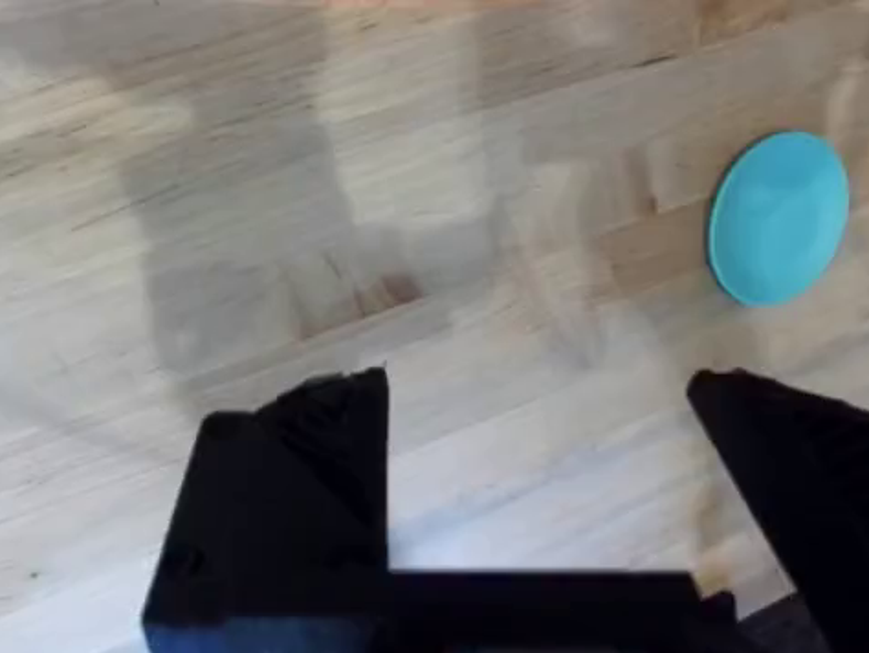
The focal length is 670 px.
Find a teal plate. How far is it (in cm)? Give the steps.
Location: (783, 199)
Endpoints: (750, 305), (806, 135)
Size in pixels = sqrt((806 - 750)^2 + (305 - 135)^2) = 179 px
Actual size: about 11.5 cm
Depth = focal length * actual size / size in pixels = 670 * 11.5 / 179 = 43.0 cm
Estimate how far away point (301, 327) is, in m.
0.373
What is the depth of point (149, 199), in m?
0.331
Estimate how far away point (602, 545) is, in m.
0.486
